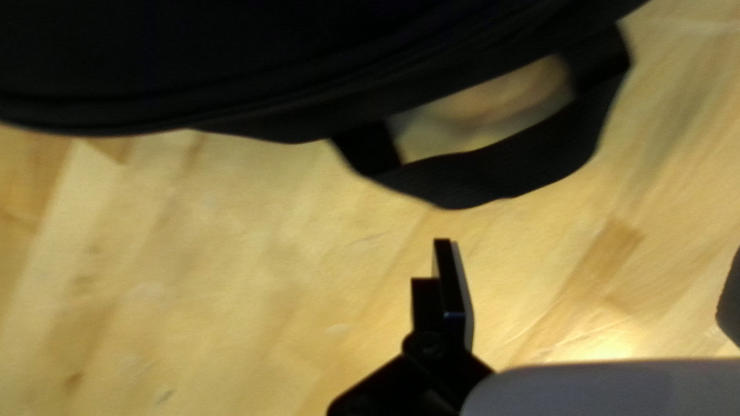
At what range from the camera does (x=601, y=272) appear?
0.209m

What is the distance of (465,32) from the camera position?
0.127 metres

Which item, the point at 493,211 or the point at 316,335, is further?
the point at 316,335

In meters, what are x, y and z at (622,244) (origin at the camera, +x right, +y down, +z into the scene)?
(0.110, 0.016, 0.205)

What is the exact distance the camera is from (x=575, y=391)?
7.4 cm

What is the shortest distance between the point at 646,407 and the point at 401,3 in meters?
0.103

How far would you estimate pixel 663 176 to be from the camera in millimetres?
198

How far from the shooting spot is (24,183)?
0.261m

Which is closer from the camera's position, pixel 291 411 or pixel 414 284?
pixel 414 284

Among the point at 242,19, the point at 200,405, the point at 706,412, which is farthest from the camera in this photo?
the point at 200,405

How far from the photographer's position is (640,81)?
0.195 metres

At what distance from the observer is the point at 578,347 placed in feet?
0.707

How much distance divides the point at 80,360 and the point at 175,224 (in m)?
0.103

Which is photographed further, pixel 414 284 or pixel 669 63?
pixel 669 63

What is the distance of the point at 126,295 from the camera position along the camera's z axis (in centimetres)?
25.9

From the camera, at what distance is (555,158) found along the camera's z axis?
187 millimetres

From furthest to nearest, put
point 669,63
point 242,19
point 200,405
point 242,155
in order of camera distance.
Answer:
point 200,405, point 242,155, point 669,63, point 242,19

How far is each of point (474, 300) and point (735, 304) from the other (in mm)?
104

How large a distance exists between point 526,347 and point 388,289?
70mm

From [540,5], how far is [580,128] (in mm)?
71

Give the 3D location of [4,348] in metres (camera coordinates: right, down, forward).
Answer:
(-0.208, 0.081, 0.281)

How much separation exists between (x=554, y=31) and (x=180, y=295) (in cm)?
21.4

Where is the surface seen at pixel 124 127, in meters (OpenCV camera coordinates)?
(-0.066, -0.022, 0.135)
